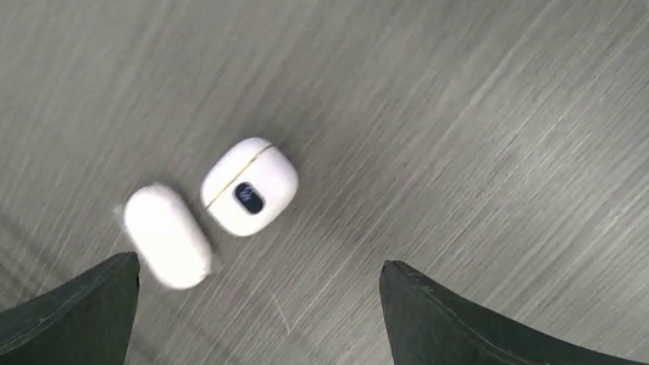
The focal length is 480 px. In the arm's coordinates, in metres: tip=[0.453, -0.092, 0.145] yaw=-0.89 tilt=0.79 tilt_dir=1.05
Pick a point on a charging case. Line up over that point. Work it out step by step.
Charging case: at (249, 186)
Going straight down, the gripper lands at: (340, 214)
Gap right in the picture ~ -0.046 m
Gap up in the picture ~ 0.017 m
Picture right, in the arm's axes = (cos(yaw), sin(yaw)) = (cos(-0.89), sin(-0.89)) = (0.629, -0.777)
Picture up, in the arm's axes = (-sin(yaw), cos(yaw)) = (0.777, 0.629)
Move = gap right * picture right + gap up * picture up = -0.046 * (0.629, -0.777) + 0.017 * (0.777, 0.629) = (-0.016, 0.046) m
Goal = tip + move = (0.453, -0.092) + (-0.016, 0.046) = (0.437, -0.046) m
Distance to move = sqrt((-0.016)**2 + 0.046**2) = 0.049 m
Lined up to begin with (within 0.02 m)? 0.049 >= 0.02, so no
